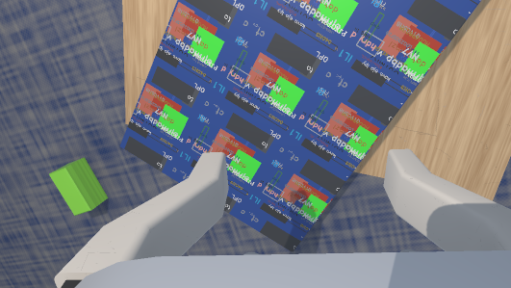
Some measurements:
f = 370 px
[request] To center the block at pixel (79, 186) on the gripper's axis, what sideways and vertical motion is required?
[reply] left 7.1 inches, down 3.7 inches
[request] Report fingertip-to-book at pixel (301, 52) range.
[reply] ~4.4 inches
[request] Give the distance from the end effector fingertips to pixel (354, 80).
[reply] ~4.2 inches
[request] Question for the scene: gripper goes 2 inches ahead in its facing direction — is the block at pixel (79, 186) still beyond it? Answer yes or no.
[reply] yes
